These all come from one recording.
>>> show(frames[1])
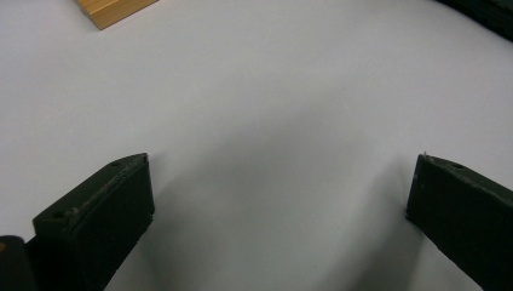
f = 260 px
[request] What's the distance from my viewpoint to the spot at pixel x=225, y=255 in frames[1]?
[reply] 96 mm.
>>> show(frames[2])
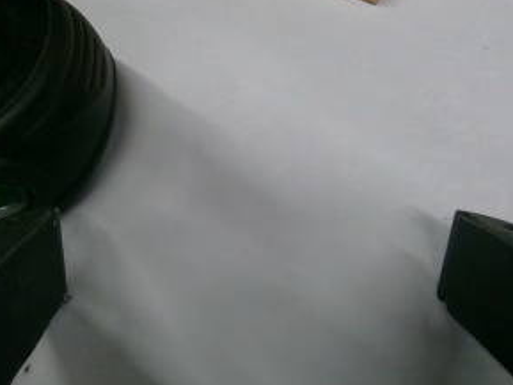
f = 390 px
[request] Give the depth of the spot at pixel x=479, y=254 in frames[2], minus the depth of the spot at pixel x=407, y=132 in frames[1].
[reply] -34 mm.
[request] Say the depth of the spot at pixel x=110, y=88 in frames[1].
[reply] 126 mm.
